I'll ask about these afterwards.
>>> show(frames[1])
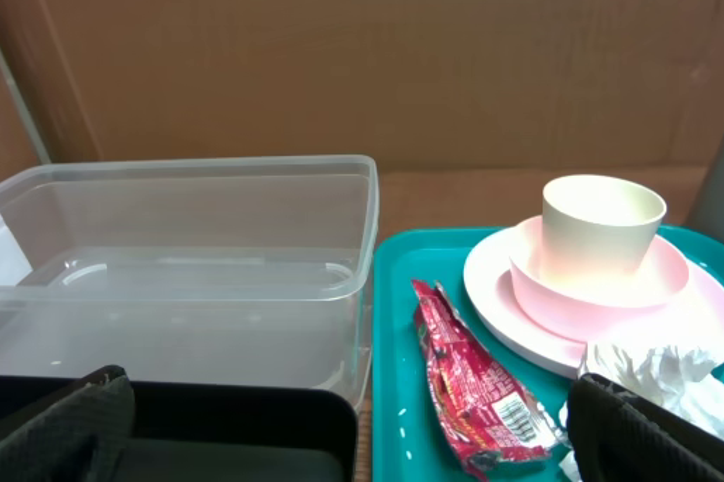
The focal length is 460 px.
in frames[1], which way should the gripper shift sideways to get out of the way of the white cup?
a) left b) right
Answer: a) left
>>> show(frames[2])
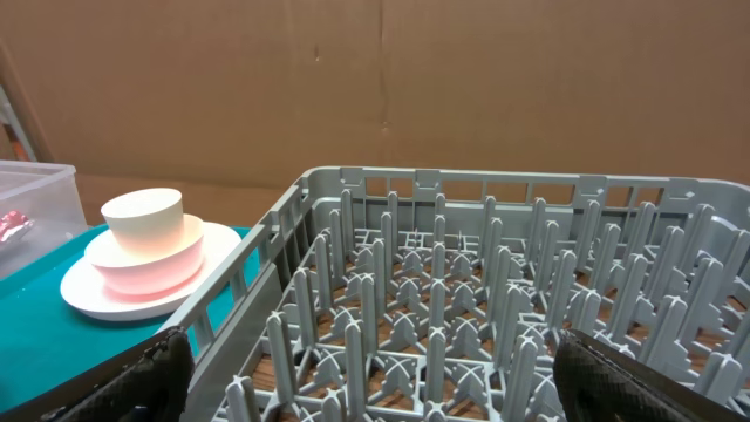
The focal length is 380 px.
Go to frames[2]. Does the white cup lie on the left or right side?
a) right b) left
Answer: b) left
